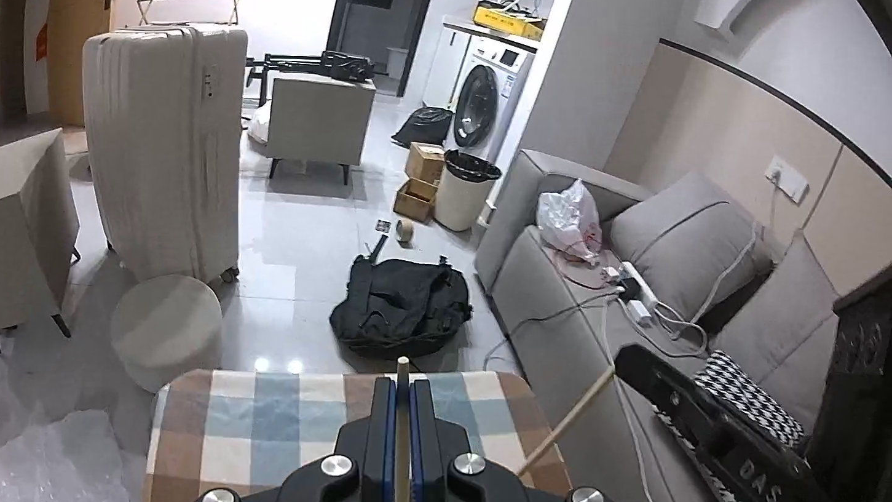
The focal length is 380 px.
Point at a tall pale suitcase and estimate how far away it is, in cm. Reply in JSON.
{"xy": [167, 150], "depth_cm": 63.8}
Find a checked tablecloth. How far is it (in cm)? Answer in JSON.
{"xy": [253, 433], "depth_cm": 43.6}
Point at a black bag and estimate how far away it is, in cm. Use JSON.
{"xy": [401, 307], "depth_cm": 106.9}
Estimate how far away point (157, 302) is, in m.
0.73
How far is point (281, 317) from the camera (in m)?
1.04
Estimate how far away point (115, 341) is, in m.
0.63
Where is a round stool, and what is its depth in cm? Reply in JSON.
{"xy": [167, 325], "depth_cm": 69.8}
